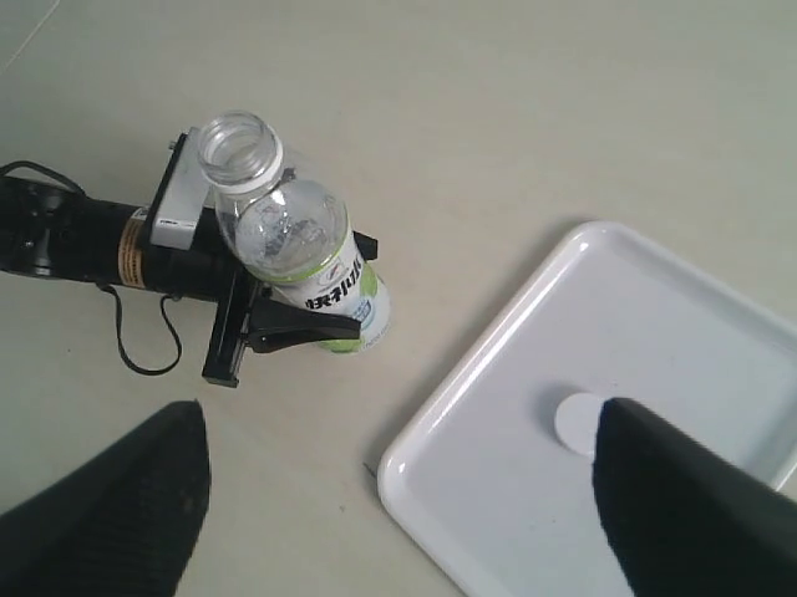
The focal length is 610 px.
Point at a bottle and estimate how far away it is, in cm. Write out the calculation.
Pixel: (283, 224)
Opposite edges: (250, 272), (331, 195)
Size in pixels = √((331 - 250)² + (272 - 195)²) = 112 px
Real size ≈ 5.5 cm
Distance from the camera = focal length · real size / size in pixels = 610 · 5.5 / 112 = 30.0 cm
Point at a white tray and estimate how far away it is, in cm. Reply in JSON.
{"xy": [615, 317], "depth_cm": 43.6}
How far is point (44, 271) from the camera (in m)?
0.375
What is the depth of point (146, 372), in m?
0.530
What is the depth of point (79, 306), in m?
0.578
